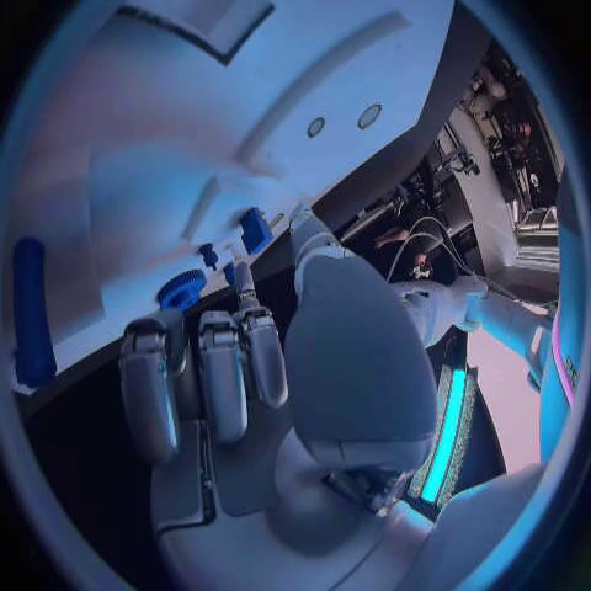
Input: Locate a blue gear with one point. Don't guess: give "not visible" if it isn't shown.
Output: (182, 289)
